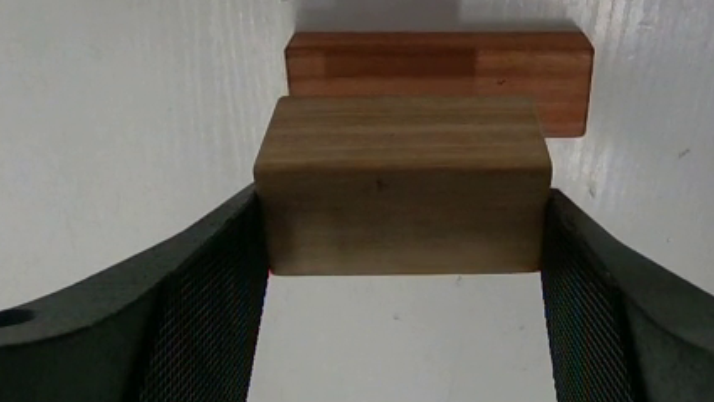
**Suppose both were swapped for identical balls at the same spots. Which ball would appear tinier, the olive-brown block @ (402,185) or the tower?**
The tower.

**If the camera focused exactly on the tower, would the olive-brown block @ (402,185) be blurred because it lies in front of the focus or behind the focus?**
In front of the focus.

